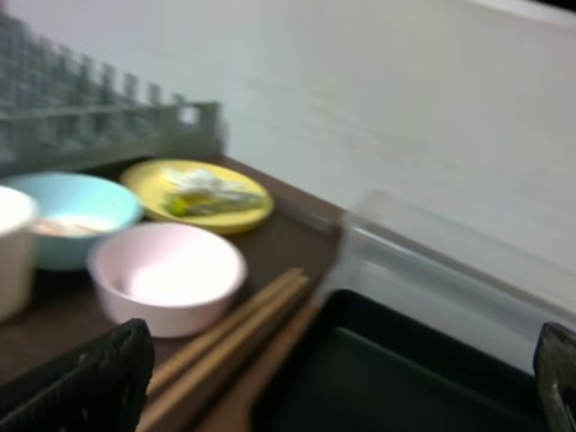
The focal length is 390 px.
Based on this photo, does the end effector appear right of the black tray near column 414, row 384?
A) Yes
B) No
B) No
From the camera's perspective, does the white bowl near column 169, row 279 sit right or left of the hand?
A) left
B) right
A) left
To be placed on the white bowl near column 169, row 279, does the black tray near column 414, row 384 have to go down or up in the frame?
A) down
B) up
B) up
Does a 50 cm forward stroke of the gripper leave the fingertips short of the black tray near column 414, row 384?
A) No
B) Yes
A) No
